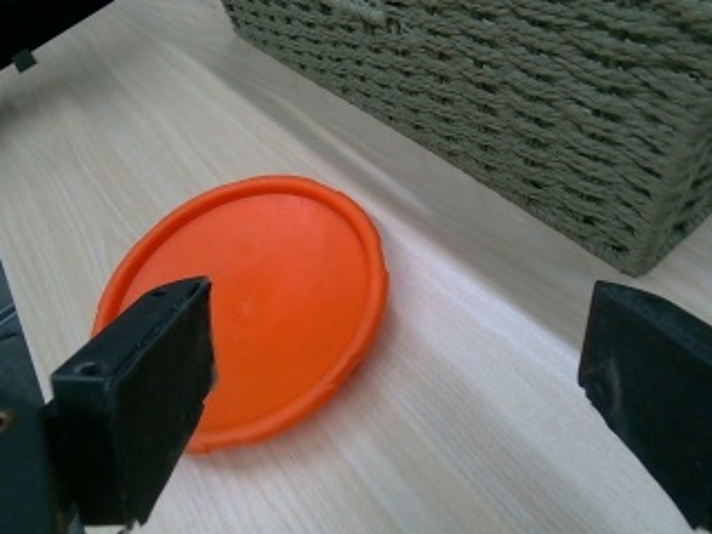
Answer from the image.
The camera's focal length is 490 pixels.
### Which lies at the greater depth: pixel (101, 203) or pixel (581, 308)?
pixel (101, 203)

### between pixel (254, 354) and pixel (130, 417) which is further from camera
pixel (254, 354)

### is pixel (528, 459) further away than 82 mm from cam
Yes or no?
Yes.

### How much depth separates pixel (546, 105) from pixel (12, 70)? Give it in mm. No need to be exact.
331

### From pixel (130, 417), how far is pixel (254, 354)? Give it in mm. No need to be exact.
161

